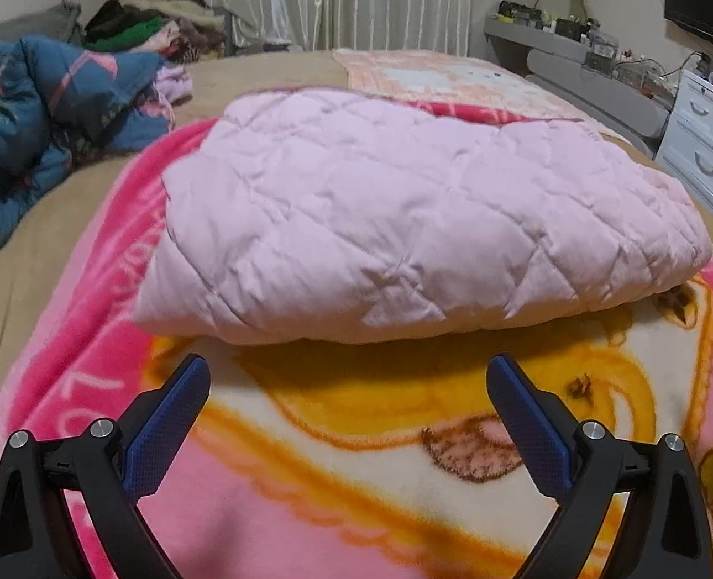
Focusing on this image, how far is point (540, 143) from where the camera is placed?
0.979 feet

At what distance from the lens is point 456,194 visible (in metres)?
0.21

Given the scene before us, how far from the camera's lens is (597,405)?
0.20m

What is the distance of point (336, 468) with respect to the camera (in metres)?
0.18

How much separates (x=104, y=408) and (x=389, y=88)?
2.773 ft

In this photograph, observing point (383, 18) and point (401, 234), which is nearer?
point (401, 234)

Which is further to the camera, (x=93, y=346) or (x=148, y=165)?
(x=148, y=165)

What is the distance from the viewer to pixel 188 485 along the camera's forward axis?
6.38 inches

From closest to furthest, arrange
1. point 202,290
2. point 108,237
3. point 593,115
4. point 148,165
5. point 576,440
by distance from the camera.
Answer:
1. point 576,440
2. point 202,290
3. point 108,237
4. point 148,165
5. point 593,115

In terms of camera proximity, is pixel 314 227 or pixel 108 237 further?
pixel 108 237

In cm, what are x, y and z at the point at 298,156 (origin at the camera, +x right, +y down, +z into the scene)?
(-4.2, -9.8, 23.5)

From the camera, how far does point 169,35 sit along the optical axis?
4.033 ft

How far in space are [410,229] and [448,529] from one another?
0.17 meters

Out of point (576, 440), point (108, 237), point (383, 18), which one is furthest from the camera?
point (383, 18)

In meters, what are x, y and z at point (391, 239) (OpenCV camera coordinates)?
(0.020, -0.028, 0.190)

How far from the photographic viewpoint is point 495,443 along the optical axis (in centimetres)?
18.2

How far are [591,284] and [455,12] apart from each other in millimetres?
2758

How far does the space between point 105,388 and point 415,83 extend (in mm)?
949

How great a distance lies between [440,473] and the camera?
0.17 meters

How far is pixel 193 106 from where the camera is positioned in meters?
0.70

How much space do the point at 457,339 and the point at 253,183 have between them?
0.18 meters

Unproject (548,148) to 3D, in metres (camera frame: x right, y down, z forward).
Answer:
(0.199, -0.140, 0.288)

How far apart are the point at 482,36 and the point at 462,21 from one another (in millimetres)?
255
